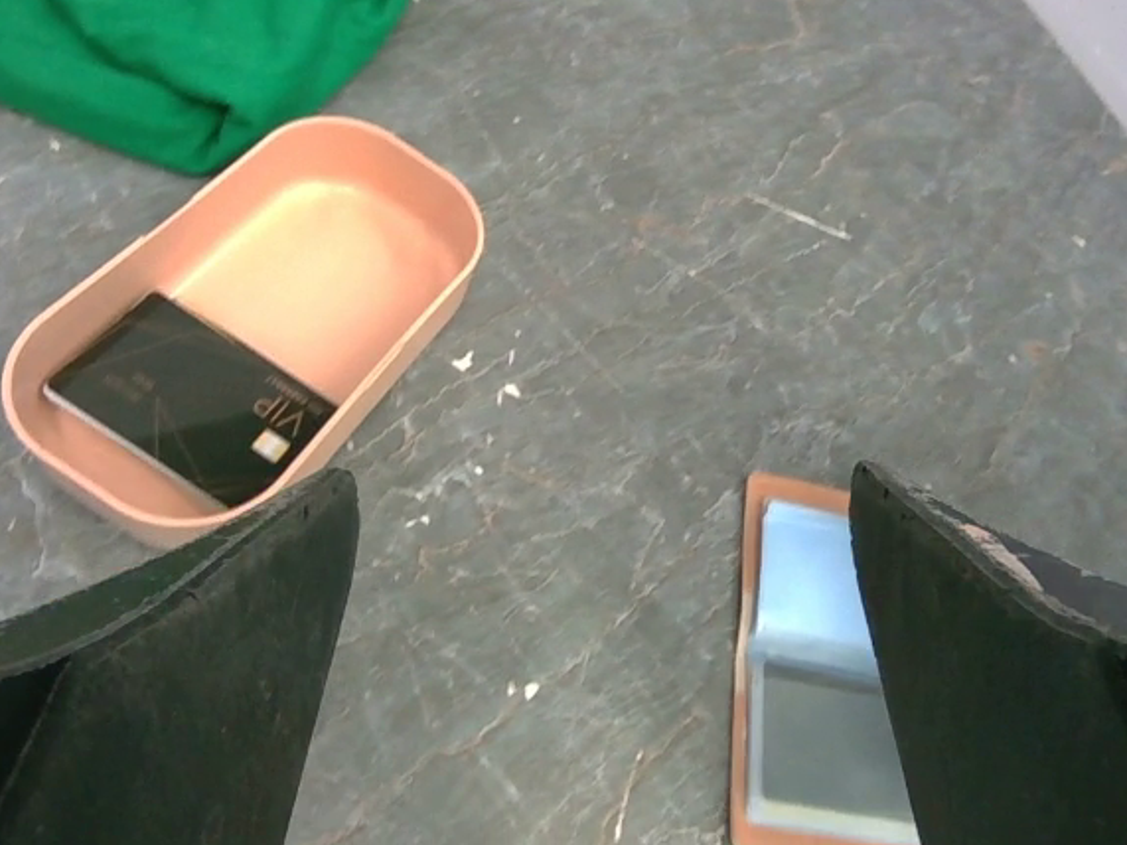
How long is the black VIP card physically?
1) 8 centimeters 2) 18 centimeters
Answer: 1
How wide does the black VIP card measure (cm)?
Answer: 5 centimeters
Range to the black VIP card?
1) 31 centimeters 2) 104 centimeters 3) 57 centimeters
Answer: 1
